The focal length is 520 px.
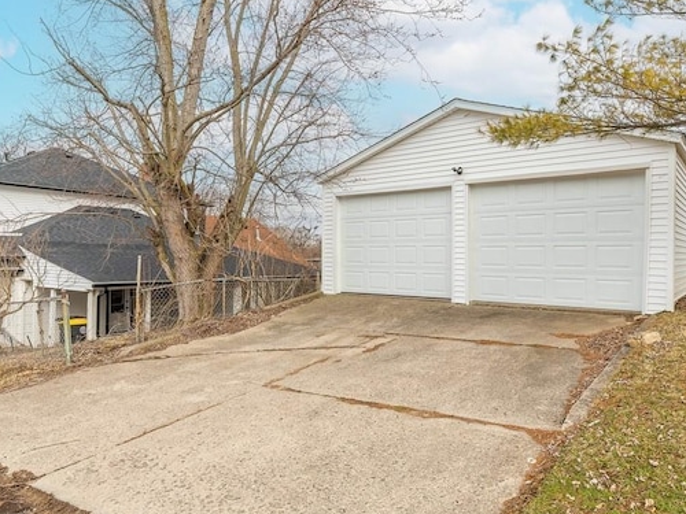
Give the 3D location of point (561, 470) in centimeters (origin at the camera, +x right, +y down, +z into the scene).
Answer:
(125, 123, 298)

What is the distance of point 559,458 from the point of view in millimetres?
3159

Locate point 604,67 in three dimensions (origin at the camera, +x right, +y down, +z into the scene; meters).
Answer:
(2.49, -1.81, 5.06)

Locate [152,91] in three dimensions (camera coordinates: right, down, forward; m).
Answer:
(-3.22, -2.80, 8.70)

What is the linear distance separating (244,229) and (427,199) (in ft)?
12.0

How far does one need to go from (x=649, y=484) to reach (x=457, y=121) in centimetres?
788

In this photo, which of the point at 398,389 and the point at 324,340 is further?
the point at 324,340

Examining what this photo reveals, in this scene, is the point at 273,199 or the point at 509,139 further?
the point at 273,199

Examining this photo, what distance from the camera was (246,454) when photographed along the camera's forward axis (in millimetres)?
3506

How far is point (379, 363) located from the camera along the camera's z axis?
5.84m

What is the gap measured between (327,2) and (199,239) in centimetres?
479

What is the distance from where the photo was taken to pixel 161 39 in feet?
30.7

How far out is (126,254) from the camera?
15.5 m

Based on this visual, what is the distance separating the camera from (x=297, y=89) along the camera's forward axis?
9.53 m

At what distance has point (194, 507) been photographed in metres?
2.84

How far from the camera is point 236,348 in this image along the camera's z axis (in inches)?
277

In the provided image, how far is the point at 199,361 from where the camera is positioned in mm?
6391

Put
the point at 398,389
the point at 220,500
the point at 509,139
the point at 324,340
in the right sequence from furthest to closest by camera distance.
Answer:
the point at 324,340 > the point at 509,139 > the point at 398,389 > the point at 220,500

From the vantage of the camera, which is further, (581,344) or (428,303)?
(428,303)

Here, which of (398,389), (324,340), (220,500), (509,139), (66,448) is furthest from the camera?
(324,340)

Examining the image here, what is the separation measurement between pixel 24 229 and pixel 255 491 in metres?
15.9

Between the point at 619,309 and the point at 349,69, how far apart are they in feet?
19.1

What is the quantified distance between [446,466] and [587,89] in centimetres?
401
